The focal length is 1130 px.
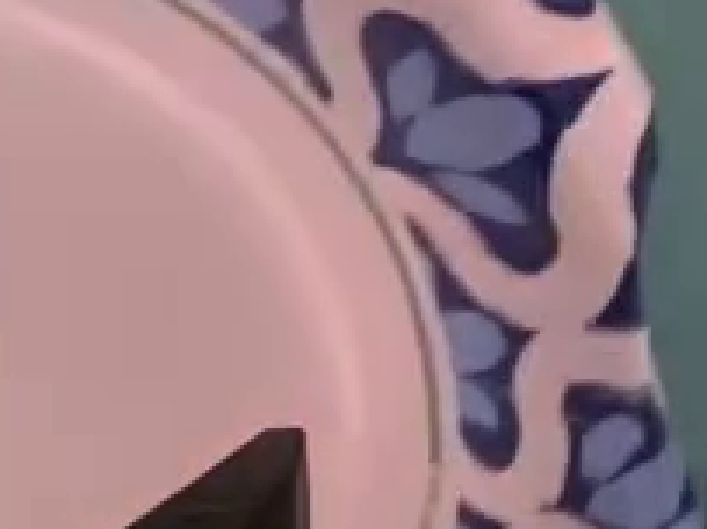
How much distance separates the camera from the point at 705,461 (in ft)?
0.510

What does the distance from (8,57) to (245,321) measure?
1.63 inches

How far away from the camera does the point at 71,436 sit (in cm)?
13.8

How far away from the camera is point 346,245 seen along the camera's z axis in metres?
0.138

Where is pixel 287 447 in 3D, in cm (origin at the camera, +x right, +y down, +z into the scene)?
(-0.6, 1.7, 10.1)

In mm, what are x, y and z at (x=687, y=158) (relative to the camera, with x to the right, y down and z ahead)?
(45, -14, 147)

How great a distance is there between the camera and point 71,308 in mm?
136

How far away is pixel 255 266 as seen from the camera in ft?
0.453

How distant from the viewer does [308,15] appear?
130mm

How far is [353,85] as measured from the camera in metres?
0.132

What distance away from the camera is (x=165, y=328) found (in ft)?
0.452

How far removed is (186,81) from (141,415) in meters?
0.041

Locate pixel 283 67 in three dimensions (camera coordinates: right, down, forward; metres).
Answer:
(-0.008, -0.023, 0.132)

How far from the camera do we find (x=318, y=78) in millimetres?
132
